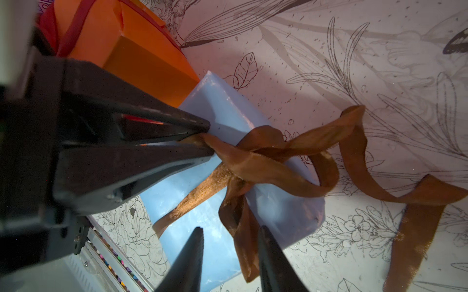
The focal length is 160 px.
**Question:** Compute the lateral displacement of the brown ribbon from the center of the fingertips. Answer in metres. Reply in plain English.
**Answer:** 0.013 m to the right to line up with the brown ribbon.

**Question:** What is the depth gap between the gripper fingertips and the orange gift box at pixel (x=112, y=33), along the approach direction only (metres)? Tell me briefly.
**Answer:** Estimated 0.097 m.

**Question:** Where along the depth axis is the brown ribbon, counting from the camera (metres)? Answer in a sentence.
**Answer:** It's about 0.098 m away.

**Question:** Need the vertical delta between the gripper's pointing axis and the brown ribbon in end-effector coordinates. Answer in metres. Answer in a sentence.
**Answer:** Go 0.033 m up.

**Question:** To aim at the orange gift box, where should the TCP go, across and up or down (metres)? Answer in a sentence.
**Answer:** Translate 0.099 m to the left and 0.103 m up.

